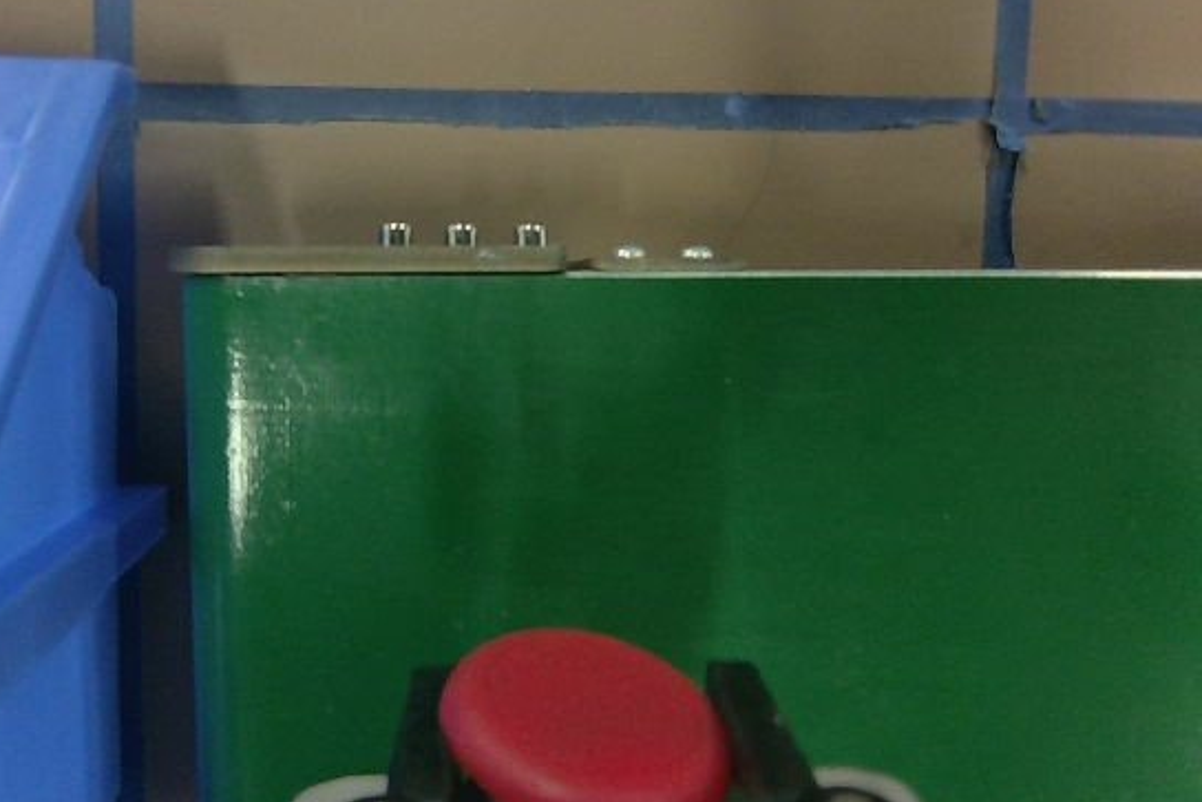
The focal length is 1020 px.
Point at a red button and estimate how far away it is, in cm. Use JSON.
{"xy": [586, 736], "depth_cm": 12.9}
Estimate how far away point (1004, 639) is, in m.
0.221
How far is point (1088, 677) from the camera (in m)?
0.224
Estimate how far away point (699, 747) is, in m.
0.131
